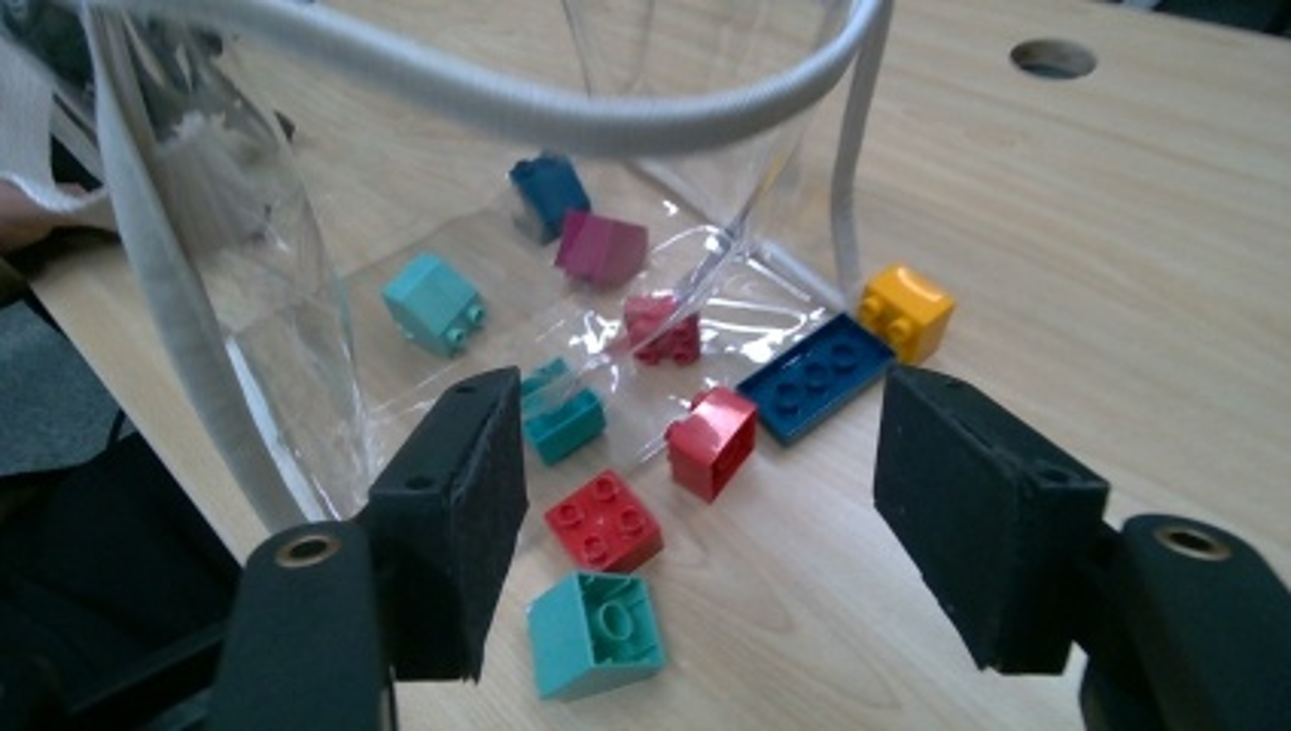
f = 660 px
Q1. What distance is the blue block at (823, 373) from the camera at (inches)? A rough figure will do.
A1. 11 inches.

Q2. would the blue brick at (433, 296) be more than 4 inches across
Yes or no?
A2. No.

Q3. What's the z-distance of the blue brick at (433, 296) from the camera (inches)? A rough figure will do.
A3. 12 inches.

